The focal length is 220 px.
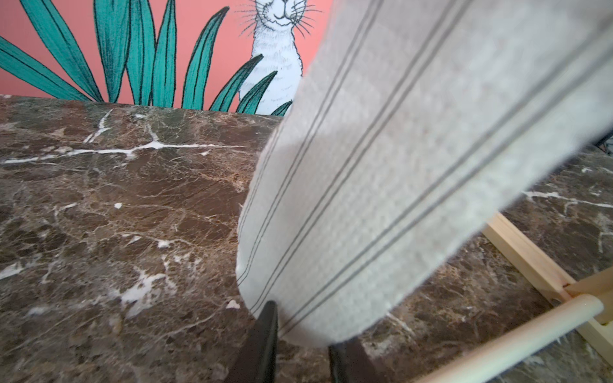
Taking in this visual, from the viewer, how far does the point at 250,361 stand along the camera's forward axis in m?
0.064

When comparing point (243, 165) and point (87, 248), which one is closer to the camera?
point (87, 248)

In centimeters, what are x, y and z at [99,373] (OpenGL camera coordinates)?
(-11.5, -9.5, -12.0)

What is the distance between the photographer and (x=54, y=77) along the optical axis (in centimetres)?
29.0

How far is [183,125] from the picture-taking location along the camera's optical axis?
0.918ft

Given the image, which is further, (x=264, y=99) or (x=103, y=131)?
(x=264, y=99)

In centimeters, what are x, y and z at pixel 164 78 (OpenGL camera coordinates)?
(-20.8, 15.5, -31.0)

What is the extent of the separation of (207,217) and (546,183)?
1.474 feet

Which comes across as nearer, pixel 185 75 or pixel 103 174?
pixel 103 174

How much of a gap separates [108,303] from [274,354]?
129 millimetres

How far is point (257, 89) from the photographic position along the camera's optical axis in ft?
1.108

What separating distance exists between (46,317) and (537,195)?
1.630 feet

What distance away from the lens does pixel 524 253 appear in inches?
8.26

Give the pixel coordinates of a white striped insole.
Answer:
(398,166)

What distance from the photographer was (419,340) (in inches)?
6.21

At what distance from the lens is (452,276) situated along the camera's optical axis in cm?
19.6

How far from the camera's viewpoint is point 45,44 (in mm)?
264

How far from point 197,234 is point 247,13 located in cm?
26.6
